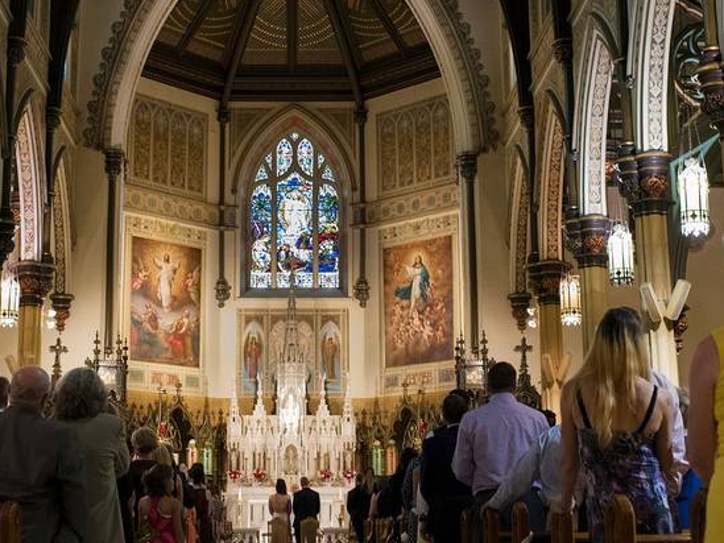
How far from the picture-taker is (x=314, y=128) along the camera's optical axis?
31.4 meters

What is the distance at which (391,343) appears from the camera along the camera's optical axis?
29.8 meters

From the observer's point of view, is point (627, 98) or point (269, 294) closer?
point (627, 98)

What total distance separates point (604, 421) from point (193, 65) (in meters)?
26.5

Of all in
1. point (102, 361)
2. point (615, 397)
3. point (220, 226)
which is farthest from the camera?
point (220, 226)

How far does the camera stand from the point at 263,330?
30300 millimetres

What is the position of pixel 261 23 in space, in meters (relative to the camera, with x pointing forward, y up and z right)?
(31.19, 6.25, -2.52)

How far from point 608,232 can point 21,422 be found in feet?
45.6

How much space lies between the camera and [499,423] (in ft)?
24.8

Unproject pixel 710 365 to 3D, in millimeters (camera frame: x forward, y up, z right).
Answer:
(3486, -257, 950)

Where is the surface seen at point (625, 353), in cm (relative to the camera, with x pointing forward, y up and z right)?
(506, -33, 105)

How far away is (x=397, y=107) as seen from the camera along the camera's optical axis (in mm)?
30758

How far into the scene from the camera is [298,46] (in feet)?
104

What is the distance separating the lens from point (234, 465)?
90.8 feet

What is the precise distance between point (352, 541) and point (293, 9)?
13991 millimetres

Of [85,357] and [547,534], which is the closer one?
[547,534]

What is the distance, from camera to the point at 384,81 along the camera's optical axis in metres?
31.0

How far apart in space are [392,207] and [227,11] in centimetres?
629

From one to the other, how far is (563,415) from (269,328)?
83.0 ft

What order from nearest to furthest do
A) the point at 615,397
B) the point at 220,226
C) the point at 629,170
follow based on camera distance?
1. the point at 615,397
2. the point at 629,170
3. the point at 220,226

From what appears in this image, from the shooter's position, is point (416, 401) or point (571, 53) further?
point (416, 401)

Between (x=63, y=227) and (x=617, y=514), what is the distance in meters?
21.9

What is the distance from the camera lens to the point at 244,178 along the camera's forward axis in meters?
31.2
